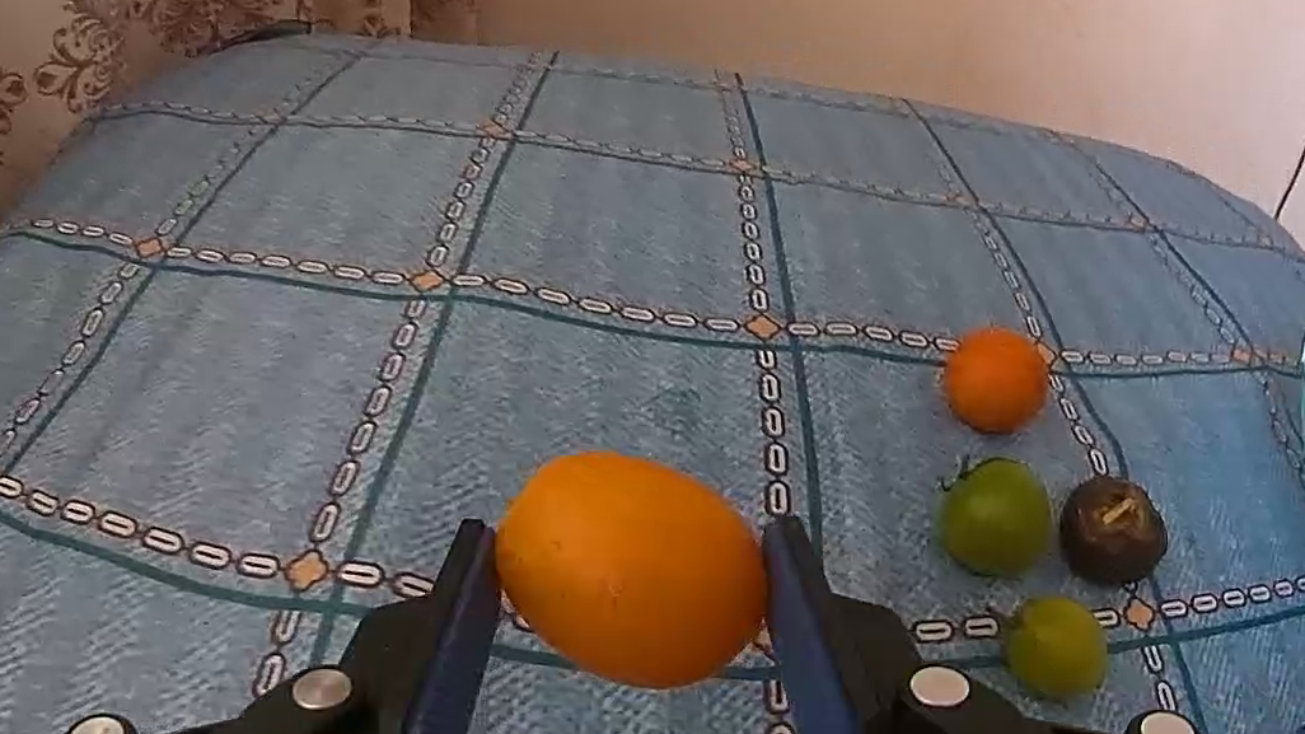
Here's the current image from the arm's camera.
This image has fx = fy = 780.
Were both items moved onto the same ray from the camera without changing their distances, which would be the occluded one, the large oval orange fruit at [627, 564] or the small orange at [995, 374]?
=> the small orange
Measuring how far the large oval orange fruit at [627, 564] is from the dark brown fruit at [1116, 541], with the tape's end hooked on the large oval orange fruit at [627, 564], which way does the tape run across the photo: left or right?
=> right
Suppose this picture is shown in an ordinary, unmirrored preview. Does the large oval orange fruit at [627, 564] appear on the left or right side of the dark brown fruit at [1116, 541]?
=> left
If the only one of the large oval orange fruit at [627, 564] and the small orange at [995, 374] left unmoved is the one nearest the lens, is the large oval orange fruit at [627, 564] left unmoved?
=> yes
